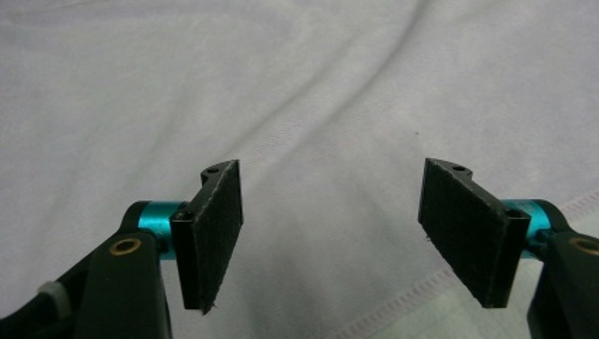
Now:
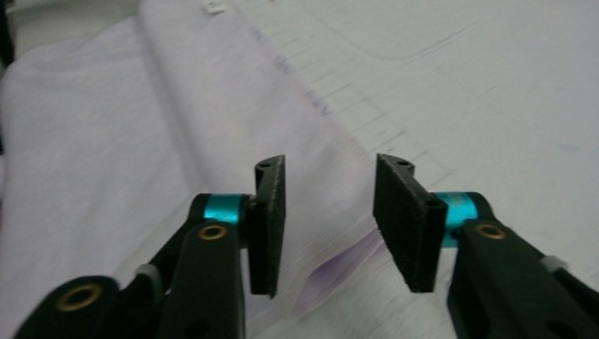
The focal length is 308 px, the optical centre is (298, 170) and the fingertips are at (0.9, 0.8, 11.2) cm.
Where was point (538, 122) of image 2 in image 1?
out of view
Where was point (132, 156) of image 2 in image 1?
[115, 138]
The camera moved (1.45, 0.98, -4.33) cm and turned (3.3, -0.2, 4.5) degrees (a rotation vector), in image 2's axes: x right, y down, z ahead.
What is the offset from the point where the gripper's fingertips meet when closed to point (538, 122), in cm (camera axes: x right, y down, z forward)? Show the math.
Same point in image 1: out of view, so can't triangulate
Depth ≈ 18.7 cm
Right of the camera ≈ 14.8 cm
Down from the camera ≈ -3.0 cm
From the fingertips = (right, down, depth) - fingertips = (14.8, -3.0, 18.7) - (0.9, 0.8, 11.2) = (13.9, -3.8, 7.5) cm
Would closing now pinch that exact spot? no
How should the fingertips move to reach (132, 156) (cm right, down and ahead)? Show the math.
Same point in image 1: (115, 138)
Lens distortion: small
Without the rotation = (115, 138) rotated by (-3.3, 0.2, -4.5) degrees = (116, 170)
Disparity in x = 116 - 132 = -16 px
Pixels from centre = 116 - 298 = -182 px
Depth = (focal length × move right - pixels from centre × move ahead) / disparity = (308 × 1.45 - (-182) × (-4.33)) / (-16) = (446.6 - 788.06) / (-16) = -341.46 / (-16) = 21.3 cm
Right of the camera = (x - centre x) × depth / focal length = (132 - 298) × 21.3 / 308 = -11.5 cm
Down from the camera = (y - centre y) × depth / focal length = (156 - 170) × 21.3 / 308 = -1.0 cm
From the fingertips = (right, down, depth) - fingertips = (-11.5, -1.0, 21.3) - (0.9, 0.8, 11.2) = (-12.4, -1.8, 10.1) cm
Would closing now pinch that exact spot? no
